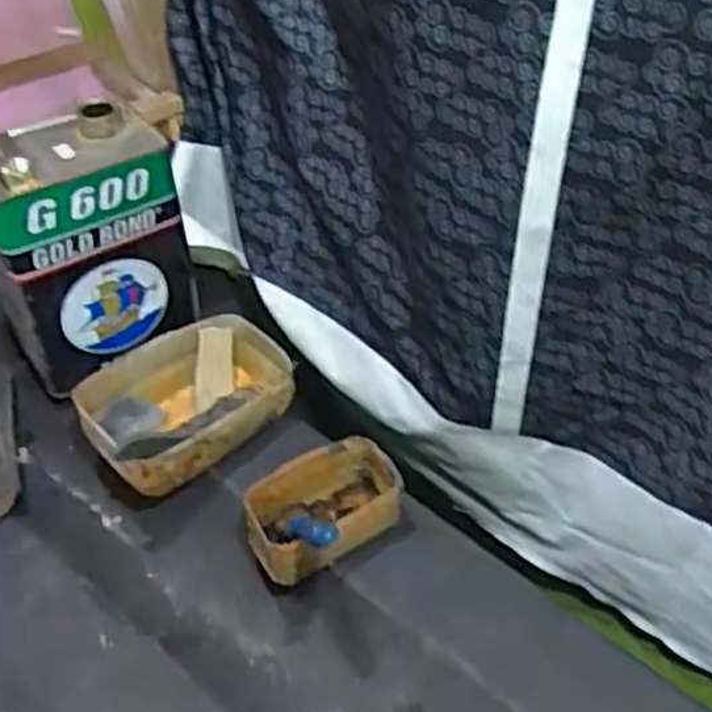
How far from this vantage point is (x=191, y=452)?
2.482 feet

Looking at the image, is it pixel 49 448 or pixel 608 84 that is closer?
pixel 608 84

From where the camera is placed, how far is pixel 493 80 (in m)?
0.660

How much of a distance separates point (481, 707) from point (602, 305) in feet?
1.169

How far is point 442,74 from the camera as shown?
0.689 metres

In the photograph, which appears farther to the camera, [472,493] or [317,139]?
[472,493]

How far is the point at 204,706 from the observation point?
2.222 feet

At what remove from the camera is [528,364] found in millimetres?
812

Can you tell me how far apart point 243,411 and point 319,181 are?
0.307m

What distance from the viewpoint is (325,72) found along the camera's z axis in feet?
2.936

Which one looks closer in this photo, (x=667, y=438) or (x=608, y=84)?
(x=608, y=84)

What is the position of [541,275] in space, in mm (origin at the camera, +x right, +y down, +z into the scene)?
(170, -74, 734)

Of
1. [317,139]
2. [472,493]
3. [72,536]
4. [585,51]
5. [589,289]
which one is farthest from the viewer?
[472,493]

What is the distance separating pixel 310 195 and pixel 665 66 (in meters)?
0.493

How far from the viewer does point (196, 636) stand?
0.714 metres

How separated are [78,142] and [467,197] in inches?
14.23

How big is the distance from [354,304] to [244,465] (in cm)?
27.2

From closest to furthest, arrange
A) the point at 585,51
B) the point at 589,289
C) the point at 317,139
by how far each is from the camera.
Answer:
the point at 585,51, the point at 589,289, the point at 317,139

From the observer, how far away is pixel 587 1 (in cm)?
57.0

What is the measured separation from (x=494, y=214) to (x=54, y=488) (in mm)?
495

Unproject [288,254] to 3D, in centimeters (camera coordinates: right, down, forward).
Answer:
(-8.3, -13.1, 107.2)

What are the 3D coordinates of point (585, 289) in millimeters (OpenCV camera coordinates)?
(210, -61, 729)

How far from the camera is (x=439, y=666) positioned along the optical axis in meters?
0.672
